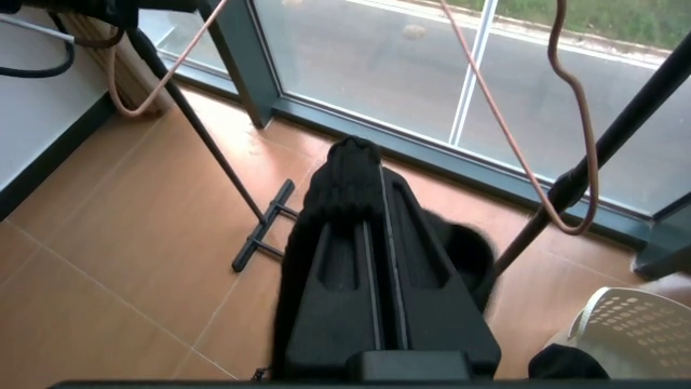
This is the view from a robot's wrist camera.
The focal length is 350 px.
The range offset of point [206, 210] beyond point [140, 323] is 17.7 centimetres.
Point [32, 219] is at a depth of 140.9 centimetres.
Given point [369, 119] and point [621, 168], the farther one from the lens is point [369, 119].
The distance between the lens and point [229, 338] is 113.0 centimetres.
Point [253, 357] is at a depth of 109.9 centimetres.
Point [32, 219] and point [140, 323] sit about 71.0 centimetres from each other.
